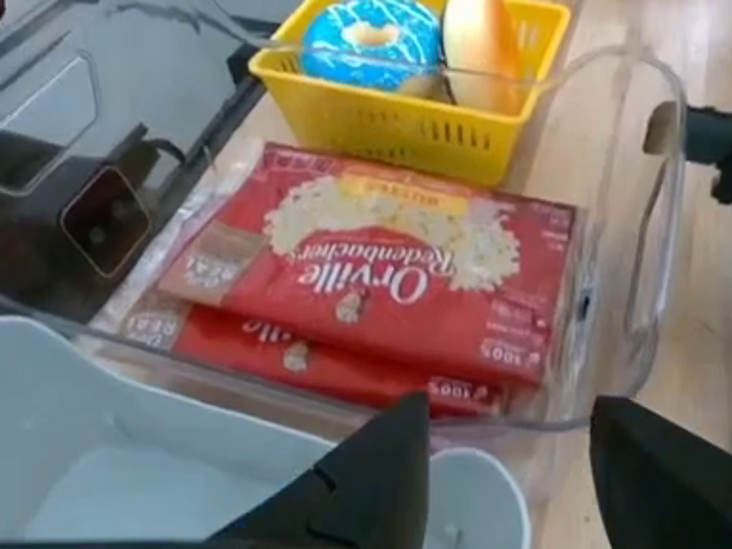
If a person looks straight into the lens, is the blue-iced donut on their right side relative to the bun?
=> yes
If air were blown at the bun from the photo's middle outward, which way would the bun be pushed, left or right?
=> right
